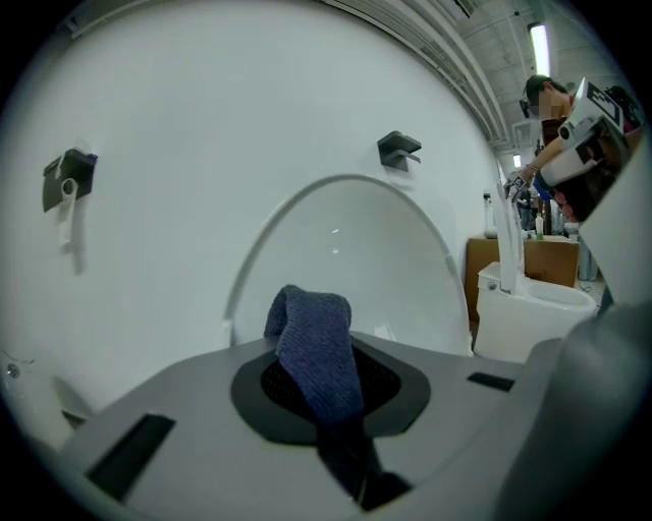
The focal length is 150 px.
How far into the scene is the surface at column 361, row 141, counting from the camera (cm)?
45.9 cm

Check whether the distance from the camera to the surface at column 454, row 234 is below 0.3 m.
No

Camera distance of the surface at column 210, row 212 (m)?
0.304 m

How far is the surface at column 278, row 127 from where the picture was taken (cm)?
34.3 cm

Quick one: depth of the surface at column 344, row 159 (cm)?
43.9 cm

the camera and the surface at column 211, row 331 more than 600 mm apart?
No

